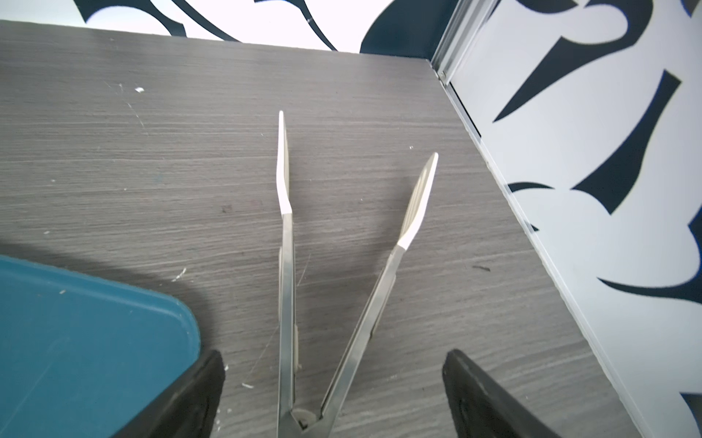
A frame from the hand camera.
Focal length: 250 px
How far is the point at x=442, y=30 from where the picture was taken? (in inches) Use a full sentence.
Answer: In camera coordinates, the point at x=442, y=30 has a depth of 15.5 inches.
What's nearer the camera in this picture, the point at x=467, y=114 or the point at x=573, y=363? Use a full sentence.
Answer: Between the point at x=573, y=363 and the point at x=467, y=114, the nearer to the camera turns out to be the point at x=573, y=363.
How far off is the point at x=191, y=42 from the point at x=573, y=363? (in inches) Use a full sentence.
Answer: The actual distance between the point at x=573, y=363 and the point at x=191, y=42 is close to 20.9 inches.
